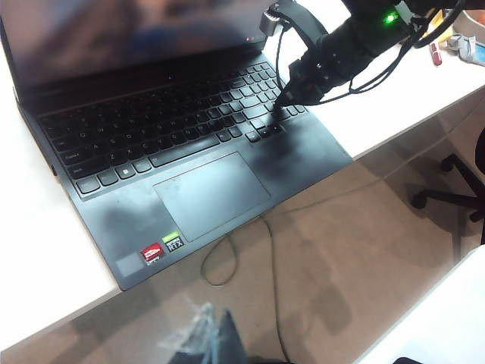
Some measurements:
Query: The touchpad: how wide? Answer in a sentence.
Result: Width-wise, the touchpad comes in at 7.4 cm.
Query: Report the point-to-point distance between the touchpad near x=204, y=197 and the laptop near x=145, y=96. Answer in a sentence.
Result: The straight-line distance between the touchpad near x=204, y=197 and the laptop near x=145, y=96 is 15.6 cm.
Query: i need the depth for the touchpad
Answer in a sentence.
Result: The camera sees the touchpad at a depth of 39.0 cm.
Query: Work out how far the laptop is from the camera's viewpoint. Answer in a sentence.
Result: The photo places the laptop at a depth of 43.7 cm.
